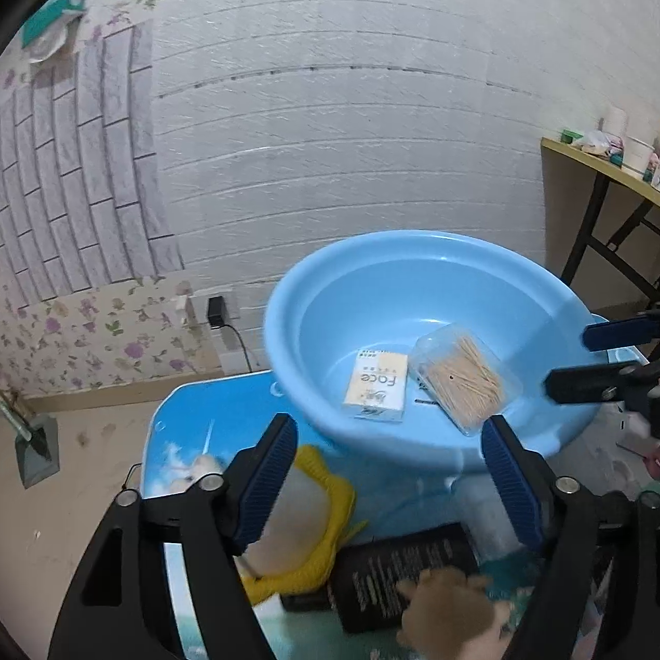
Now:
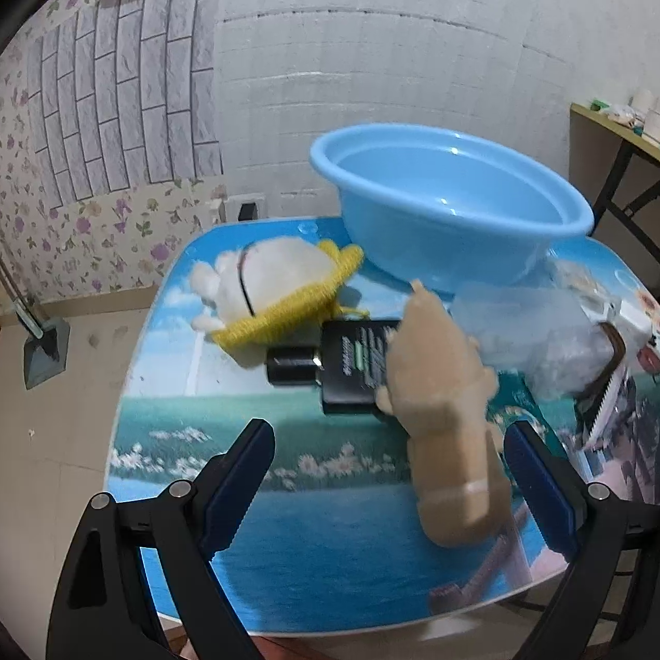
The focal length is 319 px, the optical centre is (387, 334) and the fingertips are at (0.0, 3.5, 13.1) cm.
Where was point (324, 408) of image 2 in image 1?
[344, 629]
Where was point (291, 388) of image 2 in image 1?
[307, 613]
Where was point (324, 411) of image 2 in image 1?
[344, 630]
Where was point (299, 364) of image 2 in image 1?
[313, 600]
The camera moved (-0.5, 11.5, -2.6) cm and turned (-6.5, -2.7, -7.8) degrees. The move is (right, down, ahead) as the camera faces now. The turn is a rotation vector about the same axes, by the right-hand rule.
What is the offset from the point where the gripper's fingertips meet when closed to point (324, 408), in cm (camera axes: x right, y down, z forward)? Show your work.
In image 1: (344, 629)
Lens distortion: too large to triangulate
Estimated depth ≈ 17.0 cm
Right of the camera ≈ -3.5 cm
Down from the camera ≈ 4.1 cm
From the fingertips = (right, down, depth) - fingertips = (-3.5, 4.1, 17.0) - (0.0, 3.5, 13.1) = (-3.5, 0.6, 3.9) cm
Between the fingers? no
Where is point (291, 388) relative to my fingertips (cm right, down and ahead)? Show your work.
In image 1: (307, 613)
Lens distortion: too large to triangulate
Estimated depth ≈ 18.9 cm
Right of the camera ≈ -6.0 cm
Down from the camera ≈ 3.3 cm
From the fingertips = (right, down, depth) - fingertips = (-6.0, 3.3, 18.9) - (0.0, 3.5, 13.1) = (-6.0, -0.2, 5.8) cm
Between the fingers? no
